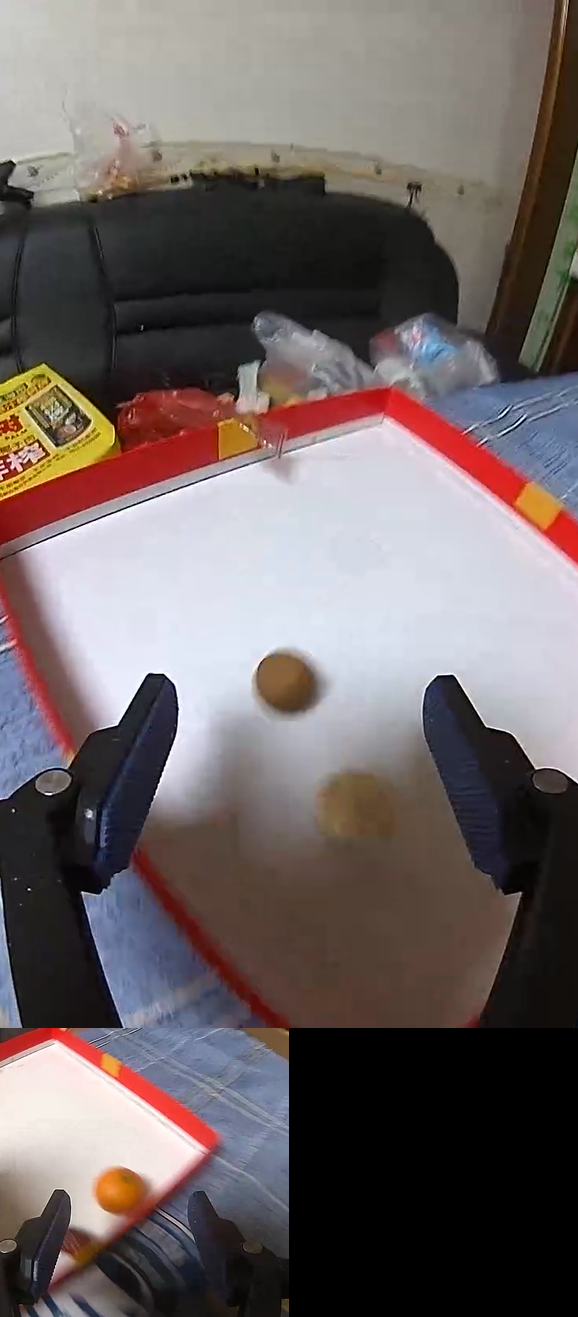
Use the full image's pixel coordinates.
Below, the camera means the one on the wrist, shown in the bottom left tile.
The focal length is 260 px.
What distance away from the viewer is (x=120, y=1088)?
9.85 inches

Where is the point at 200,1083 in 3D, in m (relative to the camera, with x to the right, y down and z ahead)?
(0.063, -0.096, 0.269)

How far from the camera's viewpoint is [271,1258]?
7.4 centimetres

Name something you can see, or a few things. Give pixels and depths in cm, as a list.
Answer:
- tray (157, 1096): 22.2 cm
- worktop (280, 1146): 21.9 cm
- orange (119, 1189): 16.4 cm

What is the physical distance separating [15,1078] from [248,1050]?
1.005 ft

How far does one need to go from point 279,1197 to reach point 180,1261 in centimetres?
9.5

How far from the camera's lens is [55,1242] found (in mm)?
92

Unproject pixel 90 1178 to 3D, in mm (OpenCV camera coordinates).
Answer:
(-41, 5, 195)

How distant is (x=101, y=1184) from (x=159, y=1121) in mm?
93

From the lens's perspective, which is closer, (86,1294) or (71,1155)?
(86,1294)

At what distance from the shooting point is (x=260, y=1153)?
21.6 centimetres

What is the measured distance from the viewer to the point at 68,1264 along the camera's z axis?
0.523ft

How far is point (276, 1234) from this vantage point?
17.4 cm

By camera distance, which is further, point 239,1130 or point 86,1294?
point 239,1130

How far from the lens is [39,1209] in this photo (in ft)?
0.583

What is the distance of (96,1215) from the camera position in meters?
0.179

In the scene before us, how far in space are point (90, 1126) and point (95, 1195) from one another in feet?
0.259

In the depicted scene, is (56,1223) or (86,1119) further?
(86,1119)
